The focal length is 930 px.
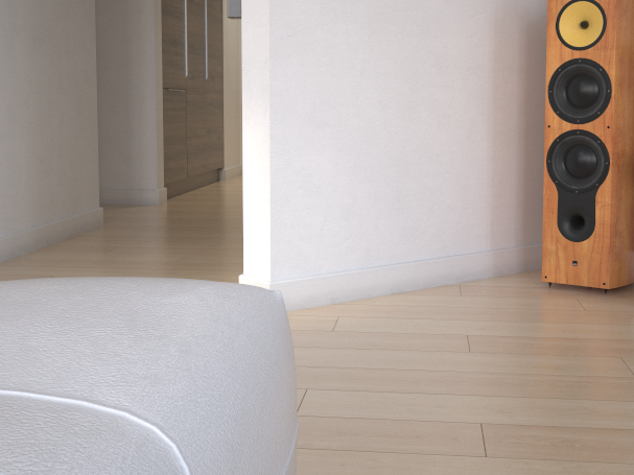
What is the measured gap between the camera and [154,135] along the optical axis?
19.3 feet

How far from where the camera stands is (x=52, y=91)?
14.0 feet

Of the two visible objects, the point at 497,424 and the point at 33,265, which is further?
the point at 33,265

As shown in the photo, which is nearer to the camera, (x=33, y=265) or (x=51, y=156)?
(x=33, y=265)

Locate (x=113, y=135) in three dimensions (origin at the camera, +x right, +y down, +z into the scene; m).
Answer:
(-1.31, -0.66, 5.92)

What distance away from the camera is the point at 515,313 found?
285 centimetres

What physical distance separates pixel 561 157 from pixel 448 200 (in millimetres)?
415

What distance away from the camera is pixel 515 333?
2.60 m

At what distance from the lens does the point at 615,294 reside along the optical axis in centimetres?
312

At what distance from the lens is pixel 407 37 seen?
3.08 meters

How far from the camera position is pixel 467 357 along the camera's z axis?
2357 millimetres

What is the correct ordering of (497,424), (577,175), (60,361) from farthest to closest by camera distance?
(577,175)
(497,424)
(60,361)

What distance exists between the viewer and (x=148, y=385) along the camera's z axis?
29.3 inches

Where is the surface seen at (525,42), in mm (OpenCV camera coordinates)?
(784, -733, 3444)

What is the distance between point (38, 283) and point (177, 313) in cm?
19

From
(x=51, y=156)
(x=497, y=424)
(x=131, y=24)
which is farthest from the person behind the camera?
(x=131, y=24)

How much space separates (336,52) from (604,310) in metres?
1.16

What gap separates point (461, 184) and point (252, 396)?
251 centimetres

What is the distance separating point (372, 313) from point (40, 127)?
80.4 inches

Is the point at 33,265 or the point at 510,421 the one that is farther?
the point at 33,265

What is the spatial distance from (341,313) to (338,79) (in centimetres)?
74

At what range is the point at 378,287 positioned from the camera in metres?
3.10

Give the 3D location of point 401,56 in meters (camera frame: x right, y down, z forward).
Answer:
(0.28, -0.60, 3.07)
